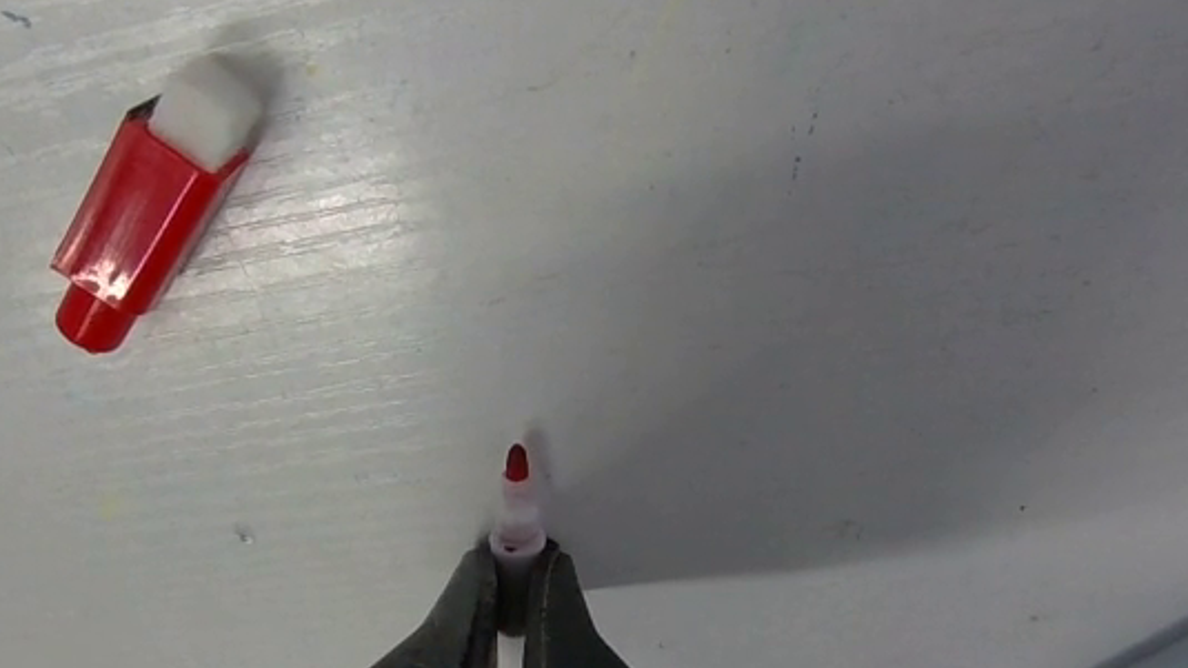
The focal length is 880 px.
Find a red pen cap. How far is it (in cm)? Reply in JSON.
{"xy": [152, 198], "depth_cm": 10.0}
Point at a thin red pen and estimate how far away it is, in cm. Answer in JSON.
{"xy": [518, 496], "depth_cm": 13.7}
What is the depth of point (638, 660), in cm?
16.1
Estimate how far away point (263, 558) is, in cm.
15.0
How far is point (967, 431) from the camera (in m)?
0.129
